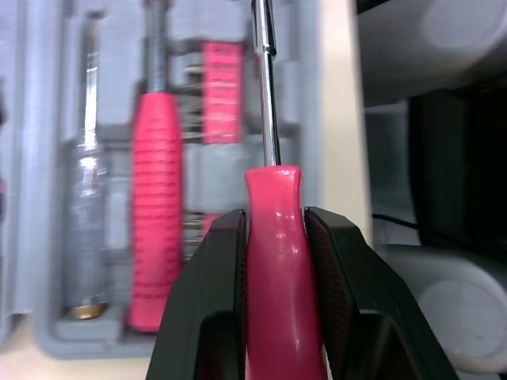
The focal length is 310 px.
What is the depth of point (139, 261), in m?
0.127
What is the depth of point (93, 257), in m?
0.130
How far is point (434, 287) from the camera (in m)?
0.245
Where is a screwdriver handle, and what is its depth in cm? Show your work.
Position in the image: (157, 209)
Endpoints: (133, 211), (181, 212)
Apparent size = √((181 − 133)² + (212 − 211)²) = 48 px
True size ≈ 2.0 cm
Depth = focal length × true size / apparent size = 310 × 2.0 / 48 = 12.9 cm
